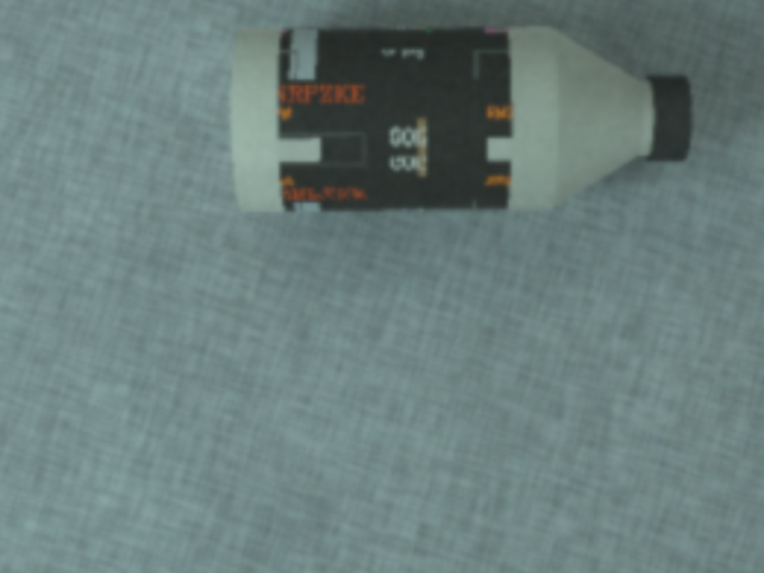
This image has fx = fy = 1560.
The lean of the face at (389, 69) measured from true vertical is 68 degrees.
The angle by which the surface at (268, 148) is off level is 28 degrees.
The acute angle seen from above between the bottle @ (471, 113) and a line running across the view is 0 degrees.
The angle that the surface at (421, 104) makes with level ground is 2 degrees.
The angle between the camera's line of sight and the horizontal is 85 degrees.
